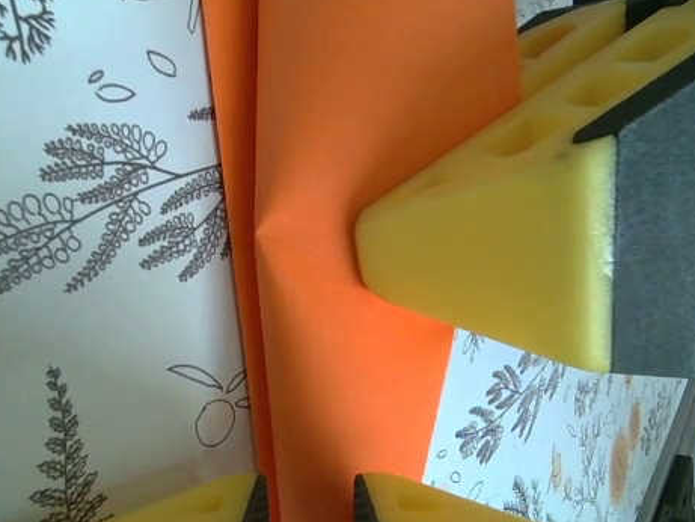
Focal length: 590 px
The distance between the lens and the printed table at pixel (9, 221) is 7.0cm.
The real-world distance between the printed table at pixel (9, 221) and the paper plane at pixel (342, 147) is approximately 5.1cm.
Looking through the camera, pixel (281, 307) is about 9.7cm away.
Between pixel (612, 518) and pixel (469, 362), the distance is 20.2cm.
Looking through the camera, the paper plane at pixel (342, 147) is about 9.7cm away.
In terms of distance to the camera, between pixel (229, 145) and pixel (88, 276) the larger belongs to pixel (229, 145).
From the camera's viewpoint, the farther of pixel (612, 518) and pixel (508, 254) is pixel (612, 518).
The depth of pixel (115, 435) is 8.1cm.
